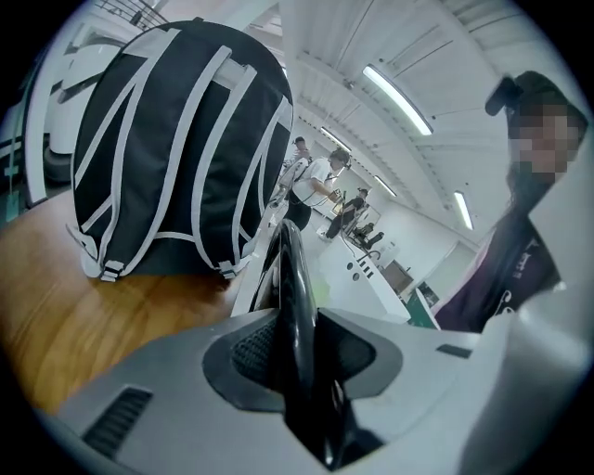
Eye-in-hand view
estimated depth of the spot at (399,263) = 427 cm
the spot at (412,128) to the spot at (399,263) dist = 409 cm
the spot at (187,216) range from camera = 16 cm
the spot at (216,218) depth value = 19 cm
